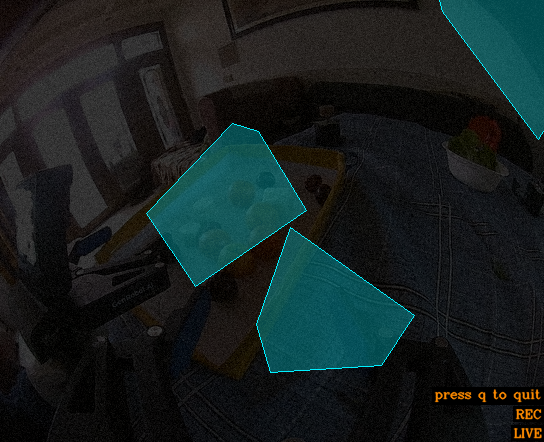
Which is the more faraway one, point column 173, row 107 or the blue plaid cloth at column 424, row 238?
point column 173, row 107

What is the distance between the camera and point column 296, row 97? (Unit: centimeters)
151

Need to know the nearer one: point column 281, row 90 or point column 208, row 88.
point column 281, row 90

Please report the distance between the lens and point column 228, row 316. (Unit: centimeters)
17

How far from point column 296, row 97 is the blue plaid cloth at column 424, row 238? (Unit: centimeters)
178

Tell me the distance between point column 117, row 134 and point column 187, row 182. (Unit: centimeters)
285

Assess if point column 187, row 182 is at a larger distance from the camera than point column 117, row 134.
nope

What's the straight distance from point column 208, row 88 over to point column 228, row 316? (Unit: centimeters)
305

